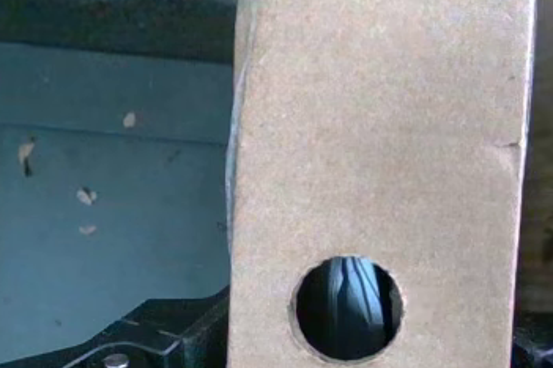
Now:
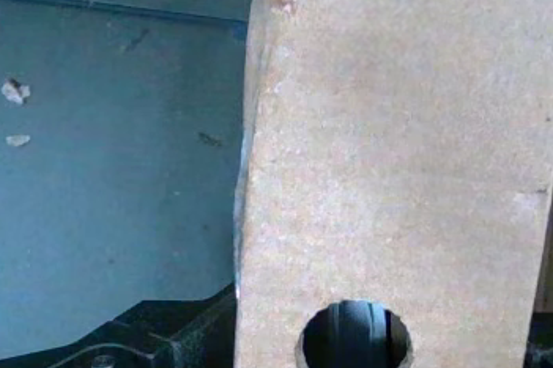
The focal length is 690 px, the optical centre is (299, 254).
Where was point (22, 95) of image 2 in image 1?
[91, 198]
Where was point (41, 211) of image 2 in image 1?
[103, 280]
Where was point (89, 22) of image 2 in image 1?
[138, 148]
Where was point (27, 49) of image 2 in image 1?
[95, 167]
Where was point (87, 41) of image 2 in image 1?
[137, 161]
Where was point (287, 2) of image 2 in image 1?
moved
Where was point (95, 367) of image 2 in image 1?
on the gripper
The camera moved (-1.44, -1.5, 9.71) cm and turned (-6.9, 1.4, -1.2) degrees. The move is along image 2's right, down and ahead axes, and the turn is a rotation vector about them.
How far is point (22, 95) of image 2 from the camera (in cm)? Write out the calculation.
Match in image 1: (91, 198)
Lens distortion: small
Corrected for the turn = (91, 198) rotated by (6.9, -1.4, 1.2) degrees = (71, 108)
Parallax in x = 71 - 22 = 49 px
Pixels from centre = 71 - 299 = -228 px
Depth = (focal length × move right - pixels from centre × move ahead) / parallax = (690 × (-1.44) - (-228) × 9.71) / 49 = (-993.6 - (-2213.88)) / 49 = 1220.28 / 49 = 24.9 cm
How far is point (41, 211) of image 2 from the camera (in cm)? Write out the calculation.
Match in image 1: (103, 280)
Lens distortion: small
Corrected for the turn = (103, 280) rotated by (6.9, -1.4, 1.2) degrees = (84, 192)
Parallax in x = 84 - 41 = 43 px
Pixels from centre = 84 - 299 = -215 px
Depth = (focal length × move right - pixels from centre × move ahead) / parallax = (690 × (-1.44) - (-215) × 9.71) / 43 = (-993.6 - (-2087.65)) / 43 = 1094.05 / 43 = 25.4 cm
